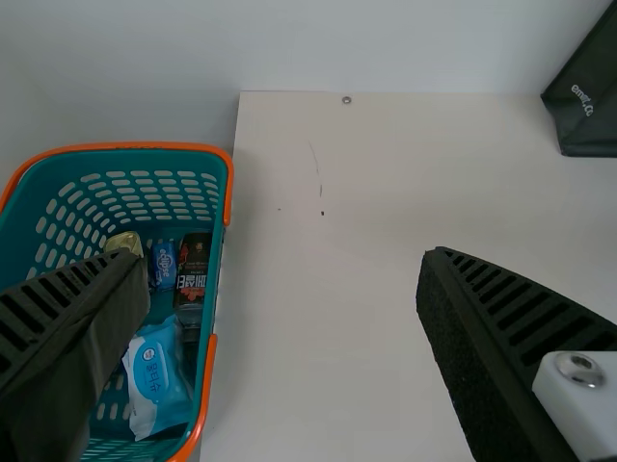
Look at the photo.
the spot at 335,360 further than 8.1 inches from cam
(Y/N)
Y

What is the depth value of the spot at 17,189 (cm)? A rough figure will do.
44 centimeters from the camera.

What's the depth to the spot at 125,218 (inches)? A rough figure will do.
Roughly 24 inches from the viewpoint.

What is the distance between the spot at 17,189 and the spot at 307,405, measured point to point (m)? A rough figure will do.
I get 0.42 meters.

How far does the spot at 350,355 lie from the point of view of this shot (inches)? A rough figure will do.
The depth is 17 inches.

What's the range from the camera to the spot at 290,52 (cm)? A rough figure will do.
Maybe 53 centimeters.

